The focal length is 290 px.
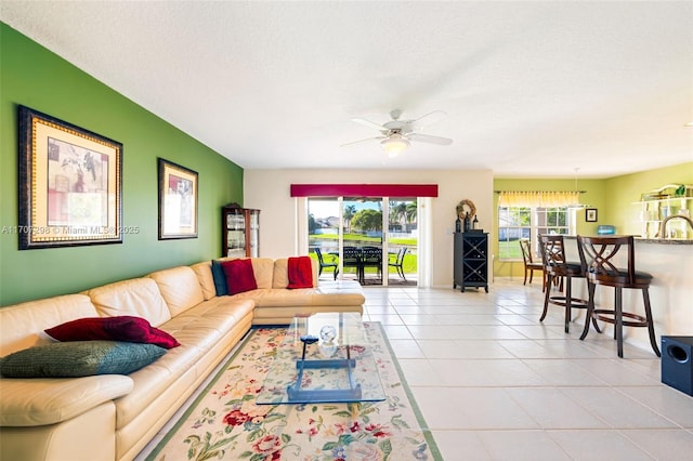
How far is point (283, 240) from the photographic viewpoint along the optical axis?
585 cm

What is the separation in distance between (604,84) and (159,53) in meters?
3.44

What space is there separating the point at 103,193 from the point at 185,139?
1581 mm

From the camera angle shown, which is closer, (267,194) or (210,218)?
(210,218)

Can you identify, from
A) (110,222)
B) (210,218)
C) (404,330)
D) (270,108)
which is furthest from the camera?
(210,218)

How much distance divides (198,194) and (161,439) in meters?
3.05

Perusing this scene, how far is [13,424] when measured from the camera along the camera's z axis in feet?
3.56

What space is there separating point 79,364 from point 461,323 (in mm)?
3706

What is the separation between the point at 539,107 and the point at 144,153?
397 cm

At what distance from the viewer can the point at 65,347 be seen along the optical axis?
1.36 meters

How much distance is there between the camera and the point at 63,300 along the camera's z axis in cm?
180

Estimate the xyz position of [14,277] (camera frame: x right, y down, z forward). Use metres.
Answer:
(-2.01, 0.29, 1.74)

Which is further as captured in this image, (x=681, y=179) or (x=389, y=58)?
(x=681, y=179)

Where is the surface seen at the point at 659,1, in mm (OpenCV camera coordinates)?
(1663, -1215, 1527)

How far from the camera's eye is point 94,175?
7.41ft

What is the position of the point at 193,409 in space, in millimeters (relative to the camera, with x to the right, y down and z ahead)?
(-1043, 1219, 1959)

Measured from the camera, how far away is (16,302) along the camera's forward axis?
1.75 meters

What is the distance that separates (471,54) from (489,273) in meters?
4.98

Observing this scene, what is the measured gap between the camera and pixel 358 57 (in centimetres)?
200

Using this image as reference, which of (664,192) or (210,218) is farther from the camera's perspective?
(664,192)

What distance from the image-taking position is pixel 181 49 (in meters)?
1.90

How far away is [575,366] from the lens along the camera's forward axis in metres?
2.56

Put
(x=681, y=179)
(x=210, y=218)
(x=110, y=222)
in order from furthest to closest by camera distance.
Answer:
1. (x=681, y=179)
2. (x=210, y=218)
3. (x=110, y=222)
